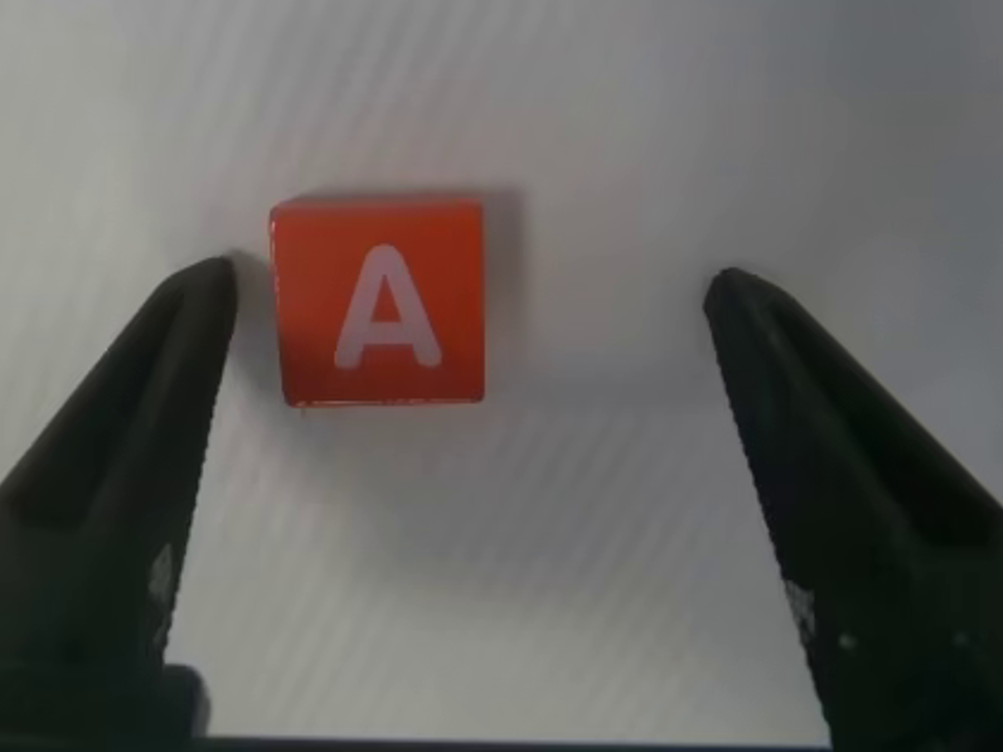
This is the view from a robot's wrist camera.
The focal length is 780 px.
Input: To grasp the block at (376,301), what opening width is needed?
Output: That'd be about 2.9 cm.
